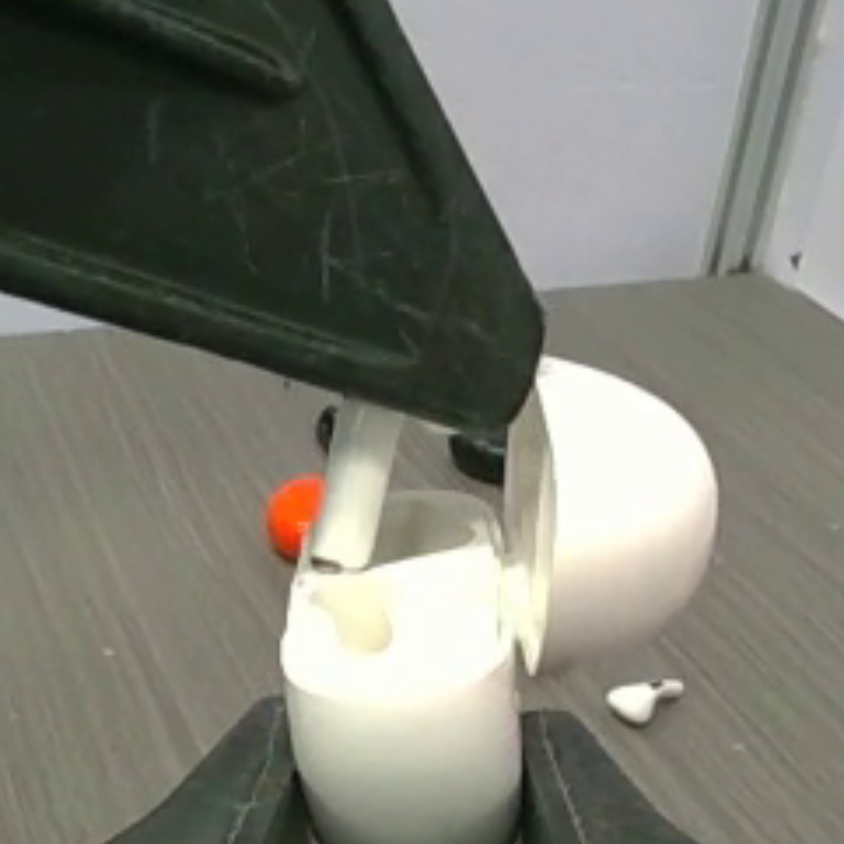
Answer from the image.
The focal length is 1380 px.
The lid seen at (611, 478) — how wide is it in reality?
It measures about 1.9 centimeters.

Next: the lid seen at (611, 478) or the white earbud seen at (635, 705), which is closer to the camera?
The closer one is the lid.

the depth at the charging case?
The depth is 11.6 centimeters.

